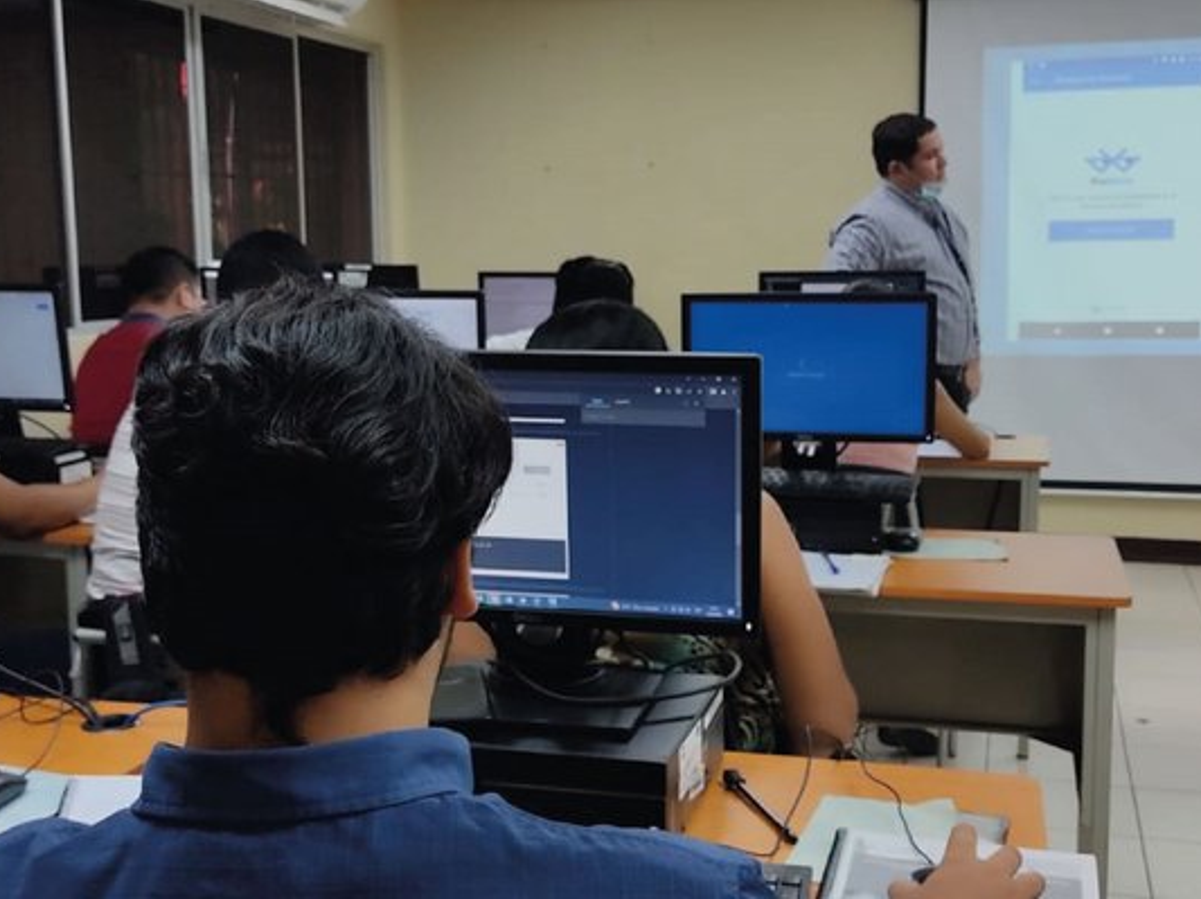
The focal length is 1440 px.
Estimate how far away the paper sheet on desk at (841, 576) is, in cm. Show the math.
Endpoints: (804, 562), (890, 565)
Actual size ~ 16.4 cm
Size in the image = sqrt((890 - 804)**2 + (565 - 562)**2) = 86 px
Depth = focal length * actual size / size in the image = 1440 * 16.4 / 86 = 274.6 cm
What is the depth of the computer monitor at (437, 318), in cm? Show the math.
Endpoints: (386, 299), (481, 299)
Actual size ~ 29.6 cm
Size in the image = 481 - 386 = 95 px
Depth = focal length * actual size / size in the image = 1440 * 29.6 / 95 = 448.7 cm
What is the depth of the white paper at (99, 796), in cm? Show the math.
Endpoints: (61, 800), (138, 799)
Actual size ~ 9.0 cm
Size in the image = sqrt((138 - 61)**2 + (800 - 799)**2) = 77 px
Depth = focal length * actual size / size in the image = 1440 * 9.0 / 77 = 168.3 cm
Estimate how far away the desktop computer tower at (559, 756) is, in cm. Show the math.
Endpoints: (430, 718), (722, 736)
Actual size ~ 31.7 cm
Size in the image = sqrt((722 - 430)**2 + (736 - 718)**2) = 293 px
Depth = focal length * actual size / size in the image = 1440 * 31.7 / 293 = 155.8 cm
